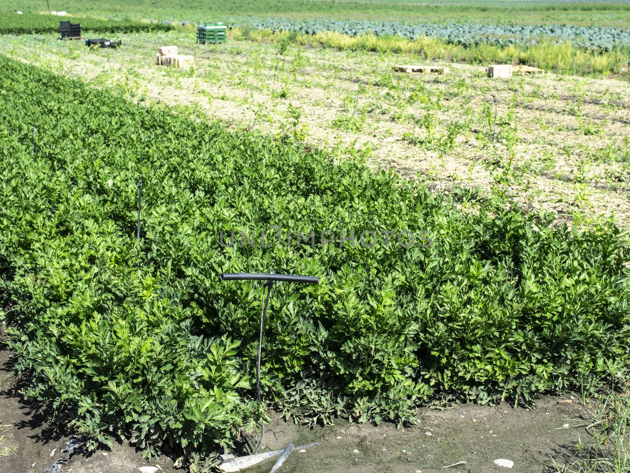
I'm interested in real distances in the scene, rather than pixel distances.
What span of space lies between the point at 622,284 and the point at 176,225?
3.79 metres

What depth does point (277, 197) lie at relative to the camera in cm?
696

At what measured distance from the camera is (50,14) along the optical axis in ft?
205

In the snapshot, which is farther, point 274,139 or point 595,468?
point 274,139

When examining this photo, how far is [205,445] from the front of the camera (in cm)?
406

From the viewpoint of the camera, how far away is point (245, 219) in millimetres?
6369

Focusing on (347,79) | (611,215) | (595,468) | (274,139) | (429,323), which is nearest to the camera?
(595,468)

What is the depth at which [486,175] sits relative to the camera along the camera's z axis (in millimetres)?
9513

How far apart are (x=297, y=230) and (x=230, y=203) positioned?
1.31 metres

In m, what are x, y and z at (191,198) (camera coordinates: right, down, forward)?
(-1.28, -0.40, 6.98)

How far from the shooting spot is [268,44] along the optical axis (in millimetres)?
34256

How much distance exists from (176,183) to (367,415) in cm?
413

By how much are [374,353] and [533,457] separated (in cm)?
117

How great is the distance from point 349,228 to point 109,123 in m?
5.99

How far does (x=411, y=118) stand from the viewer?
13.6 m

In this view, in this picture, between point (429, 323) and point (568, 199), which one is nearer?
point (429, 323)

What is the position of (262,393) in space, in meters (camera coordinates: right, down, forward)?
(-0.37, 1.09, 4.65)

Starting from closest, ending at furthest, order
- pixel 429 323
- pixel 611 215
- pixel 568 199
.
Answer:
pixel 429 323 < pixel 611 215 < pixel 568 199

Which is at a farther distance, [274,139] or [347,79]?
[347,79]

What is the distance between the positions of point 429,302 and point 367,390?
0.76m

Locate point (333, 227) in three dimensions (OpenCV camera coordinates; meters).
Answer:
(0.17, -0.07, 5.85)

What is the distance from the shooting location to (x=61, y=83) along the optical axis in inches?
594

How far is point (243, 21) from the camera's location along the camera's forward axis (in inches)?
2397
